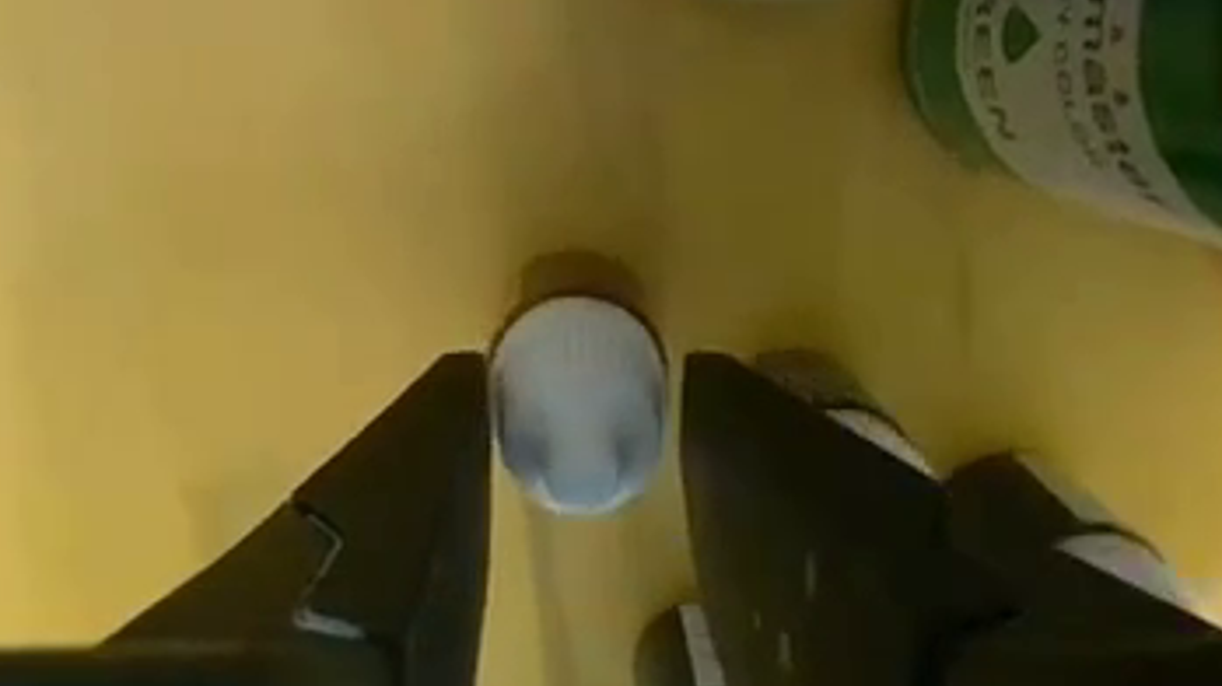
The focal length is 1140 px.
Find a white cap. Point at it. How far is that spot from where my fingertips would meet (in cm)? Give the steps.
Where the fingertips would meet: pixel (608, 422), depth ≈ 10.9 cm
White cap: pixel (579, 365), depth ≈ 10.2 cm
Ahead = object depth - fingertip depth = 10.2 - 10.9 = -0.7 cm
Right of the fingertips ≈ -0.3 cm
Down from the fingertips ≈ -0.6 cm
Total distance = √(ahead² + right² + down²) = √((-0.7)² + (-0.3)² + (-0.6)²) = 1.0 cm
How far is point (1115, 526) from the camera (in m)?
0.118
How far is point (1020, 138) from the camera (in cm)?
10.1
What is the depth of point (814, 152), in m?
0.135
